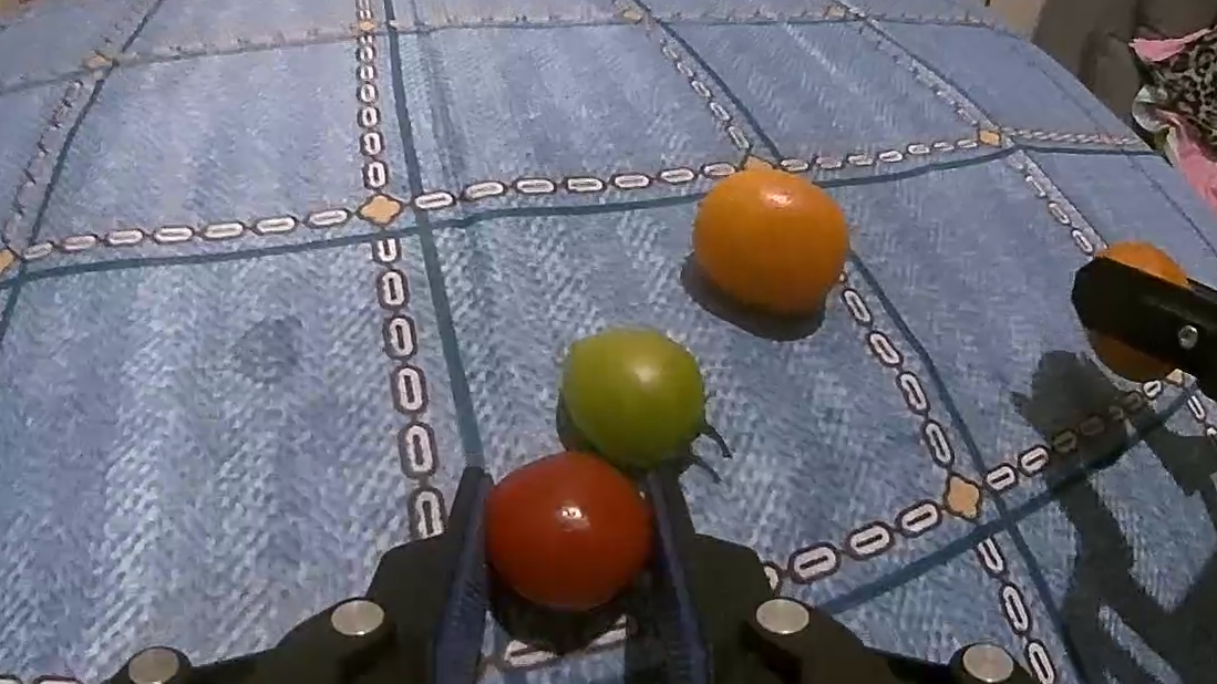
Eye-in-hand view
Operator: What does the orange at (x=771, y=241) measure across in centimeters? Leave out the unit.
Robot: 4.1
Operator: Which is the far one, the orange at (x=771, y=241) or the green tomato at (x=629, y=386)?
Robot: orange
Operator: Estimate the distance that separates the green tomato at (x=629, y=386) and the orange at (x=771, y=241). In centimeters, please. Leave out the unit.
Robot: 5.8
